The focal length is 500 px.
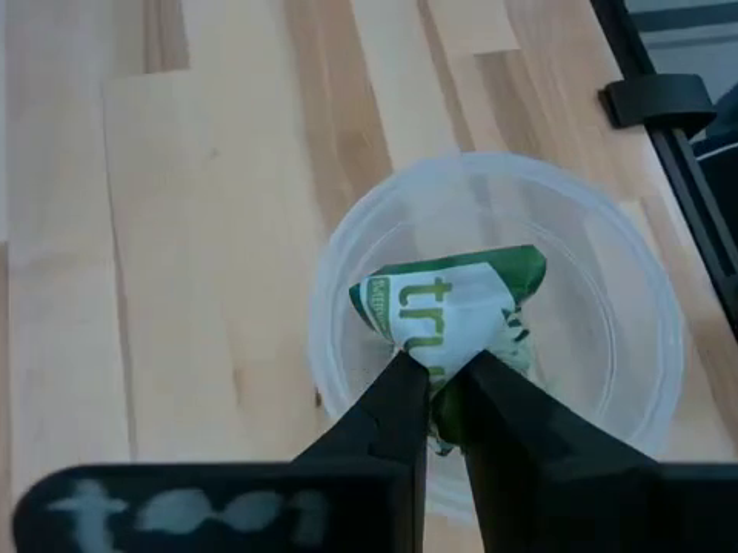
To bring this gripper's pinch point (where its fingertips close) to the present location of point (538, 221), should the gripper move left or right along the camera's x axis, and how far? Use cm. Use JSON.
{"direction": "right", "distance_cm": 4.0}

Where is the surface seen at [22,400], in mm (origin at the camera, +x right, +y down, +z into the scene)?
(-146, 52, 217)

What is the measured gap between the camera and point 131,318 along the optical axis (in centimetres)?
23.0

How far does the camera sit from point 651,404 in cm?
13.2

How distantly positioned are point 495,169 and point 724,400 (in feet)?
0.559

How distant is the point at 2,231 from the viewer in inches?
9.55

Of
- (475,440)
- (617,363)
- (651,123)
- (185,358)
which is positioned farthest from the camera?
(651,123)

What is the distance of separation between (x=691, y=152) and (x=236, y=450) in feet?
0.888

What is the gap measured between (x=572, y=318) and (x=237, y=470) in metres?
0.220

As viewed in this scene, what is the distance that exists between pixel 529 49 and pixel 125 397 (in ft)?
0.911

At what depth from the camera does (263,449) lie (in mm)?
210

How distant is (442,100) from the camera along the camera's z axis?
10.66 inches

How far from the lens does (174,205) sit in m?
0.249

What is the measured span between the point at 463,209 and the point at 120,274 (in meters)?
0.165

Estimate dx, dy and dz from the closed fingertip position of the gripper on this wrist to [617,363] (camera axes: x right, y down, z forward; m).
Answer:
(0.058, 0.006, 0.037)

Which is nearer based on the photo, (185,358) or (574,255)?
(574,255)

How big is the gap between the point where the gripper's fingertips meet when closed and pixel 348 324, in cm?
4.3

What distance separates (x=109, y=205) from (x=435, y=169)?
17.4 cm

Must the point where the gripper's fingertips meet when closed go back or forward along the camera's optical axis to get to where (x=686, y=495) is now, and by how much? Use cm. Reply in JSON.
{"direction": "back", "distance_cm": 7.5}

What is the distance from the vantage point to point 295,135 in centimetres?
26.4

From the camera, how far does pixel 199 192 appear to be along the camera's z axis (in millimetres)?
252

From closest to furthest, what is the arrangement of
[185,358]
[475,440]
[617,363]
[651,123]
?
[475,440] → [617,363] → [185,358] → [651,123]

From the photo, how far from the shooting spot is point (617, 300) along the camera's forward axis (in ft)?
0.496

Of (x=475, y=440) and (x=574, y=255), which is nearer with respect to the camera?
(x=475, y=440)

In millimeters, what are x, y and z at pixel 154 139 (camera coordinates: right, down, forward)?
(-109, -70, 261)

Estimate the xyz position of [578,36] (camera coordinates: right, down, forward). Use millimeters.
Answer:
(125, -143, 288)

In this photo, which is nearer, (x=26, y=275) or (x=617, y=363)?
(x=617, y=363)
